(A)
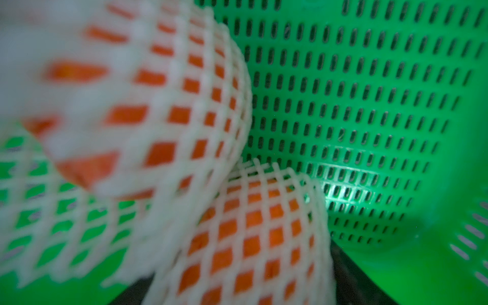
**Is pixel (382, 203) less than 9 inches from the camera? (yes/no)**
Yes.

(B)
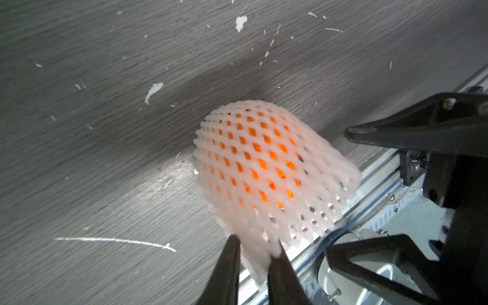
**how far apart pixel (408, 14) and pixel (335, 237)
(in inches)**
10.2 inches.

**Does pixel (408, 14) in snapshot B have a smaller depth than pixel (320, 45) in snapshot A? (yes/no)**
No.

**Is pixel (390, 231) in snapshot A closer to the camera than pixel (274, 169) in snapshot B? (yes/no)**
No.

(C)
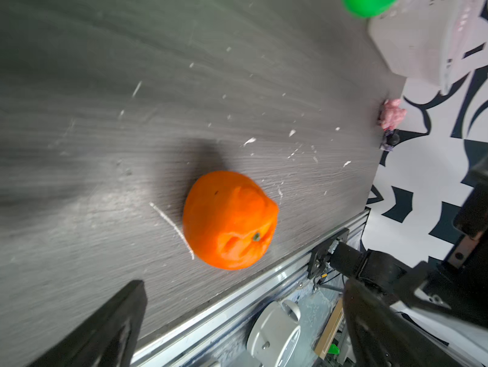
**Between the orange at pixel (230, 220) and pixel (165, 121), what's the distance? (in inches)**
3.2 inches.

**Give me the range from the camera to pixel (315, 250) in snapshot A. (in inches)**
2.8 inches.

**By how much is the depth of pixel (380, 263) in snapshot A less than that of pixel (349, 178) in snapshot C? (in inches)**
14.1 inches.

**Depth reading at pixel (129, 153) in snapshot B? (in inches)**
5.0 inches.

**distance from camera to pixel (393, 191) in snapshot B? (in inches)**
11.1 inches.

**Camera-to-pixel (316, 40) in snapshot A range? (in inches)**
3.3 inches.

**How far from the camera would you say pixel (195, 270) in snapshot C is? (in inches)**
8.3 inches.

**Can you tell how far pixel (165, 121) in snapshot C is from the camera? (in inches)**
5.6 inches.

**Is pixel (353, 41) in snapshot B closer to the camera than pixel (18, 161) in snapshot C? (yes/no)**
No.

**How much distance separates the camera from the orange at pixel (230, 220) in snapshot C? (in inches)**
5.4 inches.

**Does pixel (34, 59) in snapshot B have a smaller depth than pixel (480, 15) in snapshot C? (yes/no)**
Yes.

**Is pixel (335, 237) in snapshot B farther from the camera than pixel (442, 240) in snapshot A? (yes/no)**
Yes.

